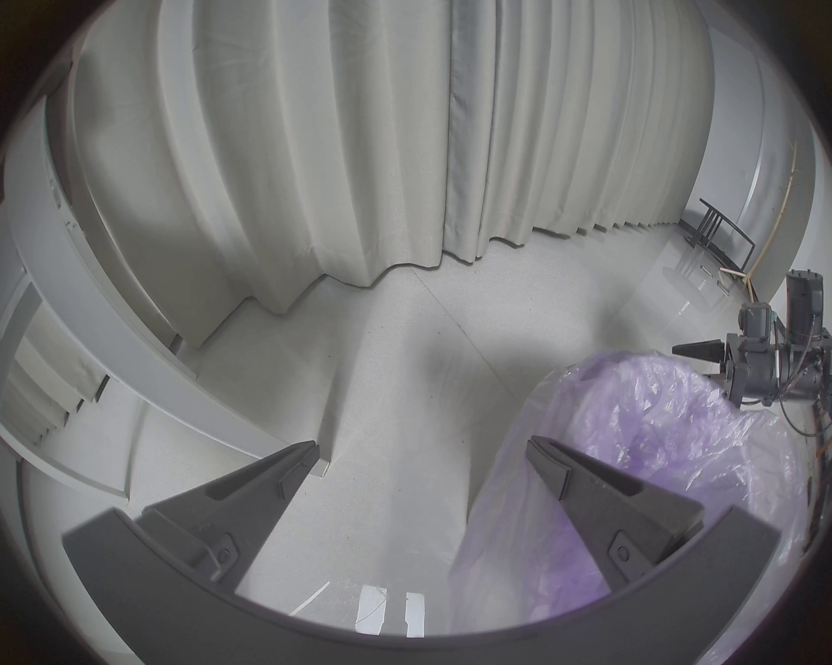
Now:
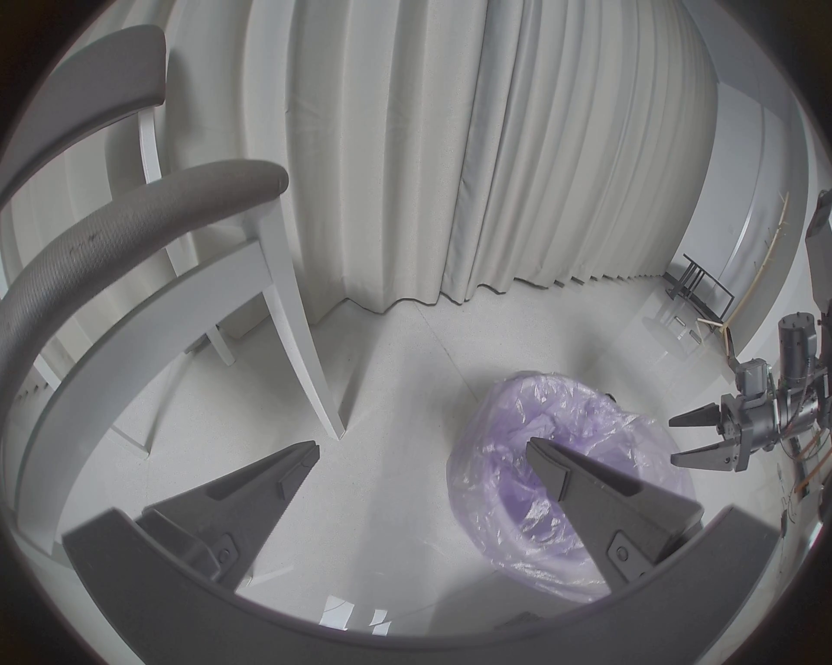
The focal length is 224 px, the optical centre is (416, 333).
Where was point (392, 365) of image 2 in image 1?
[388, 357]
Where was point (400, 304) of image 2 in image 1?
[392, 272]
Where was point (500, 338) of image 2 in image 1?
[526, 302]
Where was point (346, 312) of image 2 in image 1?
[325, 292]
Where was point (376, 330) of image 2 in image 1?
[364, 310]
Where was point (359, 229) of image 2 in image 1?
[318, 178]
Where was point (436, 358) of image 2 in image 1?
[447, 339]
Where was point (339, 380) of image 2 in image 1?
[318, 388]
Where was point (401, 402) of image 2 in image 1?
[404, 410]
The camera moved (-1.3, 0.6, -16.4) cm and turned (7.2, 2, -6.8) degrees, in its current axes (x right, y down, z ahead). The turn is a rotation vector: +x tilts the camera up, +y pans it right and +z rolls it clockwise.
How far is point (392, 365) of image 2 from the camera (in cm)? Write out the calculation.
In image 1: (388, 357)
Lens distortion: small
With the camera's turn undone = (388, 357) rotated by (-7.2, -2, 6.8) degrees = (375, 382)
Disparity in x = 375 - 392 = -17 px
Pixels from centre = 375 - 416 = -41 px
Depth = (focal length * move right - pixels from centre * move ahead) / disparity = (224 * (-1.3) - (-41) * (-16.4)) / (-17) = (-291.2 - 672.4) / (-17) = -963.6 / (-17) = 56.7 cm
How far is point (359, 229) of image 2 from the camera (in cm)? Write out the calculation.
In image 1: (318, 178)
Lens distortion: too large to triangulate
Estimated depth: about 53.2 cm
